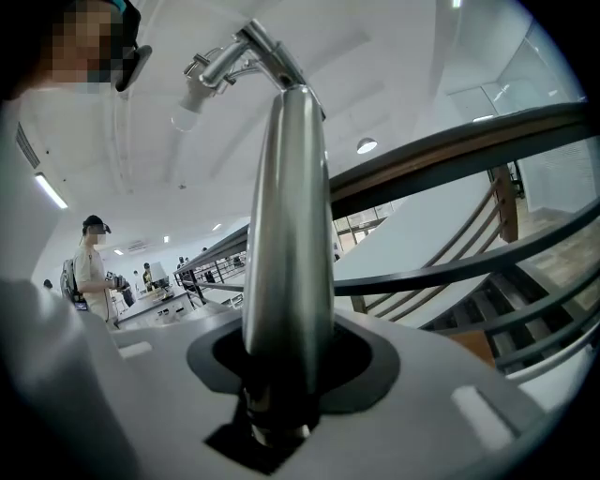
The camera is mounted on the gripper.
Q: Of the two, the surface at (x=256, y=344) and the surface at (x=344, y=287), which one is farther back?
A: the surface at (x=344, y=287)
Q: camera to the surface at (x=401, y=314) distance pls
A: roughly 53.0 inches
Q: Kindly provide the distance between the surface at (x=342, y=116) and the tapered silver stem located at (x=287, y=262). It may not be in the frame, in which case answer "missing".
A: roughly 166.7 inches
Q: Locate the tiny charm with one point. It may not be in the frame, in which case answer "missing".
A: missing
